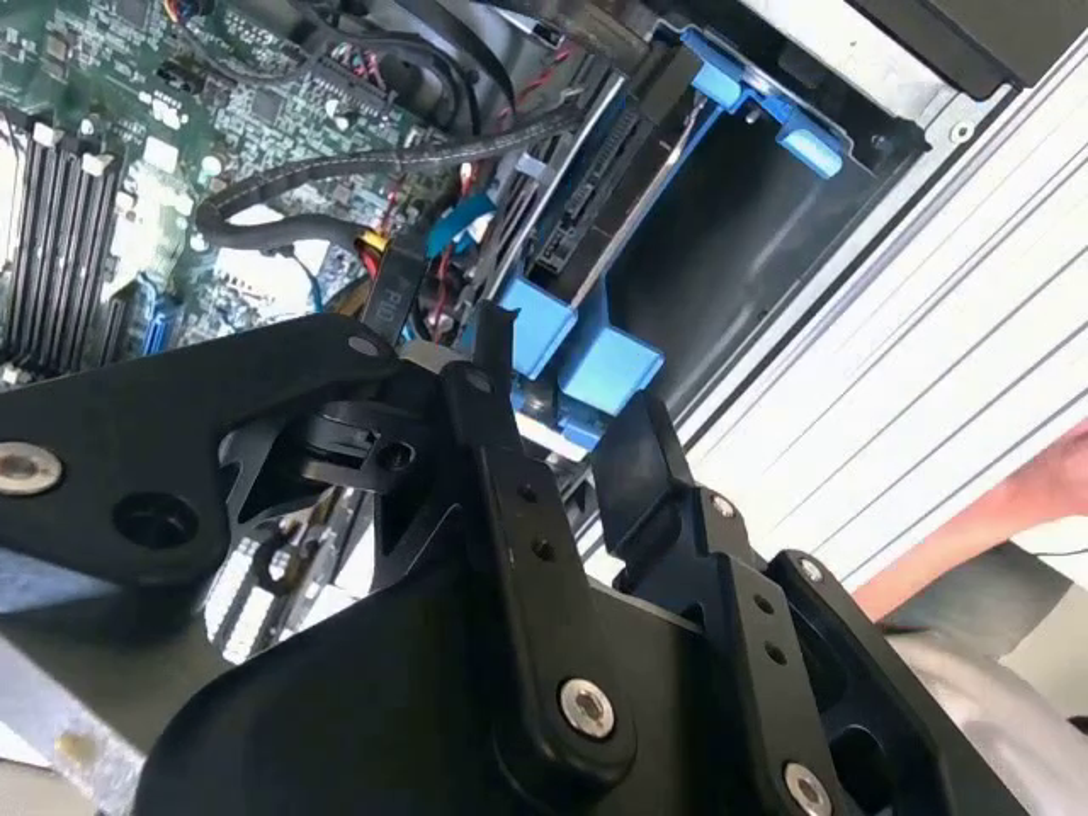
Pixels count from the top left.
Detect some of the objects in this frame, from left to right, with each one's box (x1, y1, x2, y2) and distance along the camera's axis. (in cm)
green motherboard: [0, 0, 439, 367], 29.0 cm
black sleeved cable: [177, 20, 326, 87], 28.3 cm
black sleeved cable: [196, 102, 583, 252], 15.7 cm
black sleeved cable: [289, 0, 483, 134], 27.3 cm

